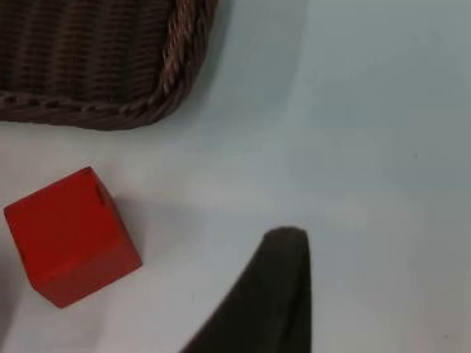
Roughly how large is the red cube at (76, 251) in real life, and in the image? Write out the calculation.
True size ≈ 6.4 cm
Edges: (45, 187), (95, 290)
Apparent size = sqrt((95 - 45)^2 + (290 - 187)^2) = 114 px
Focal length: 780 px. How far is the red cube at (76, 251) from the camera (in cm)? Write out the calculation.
Depth = focal length * true size / apparent size = 780 * 6.4 / 114 = 43.8 cm
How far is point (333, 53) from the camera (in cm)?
52.2
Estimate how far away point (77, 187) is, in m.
0.42
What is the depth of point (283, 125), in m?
0.49
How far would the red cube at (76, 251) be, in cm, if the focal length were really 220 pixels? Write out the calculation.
Depth = focal length * true size / apparent size = 220 * 6.4 / 114 = 12.4 cm
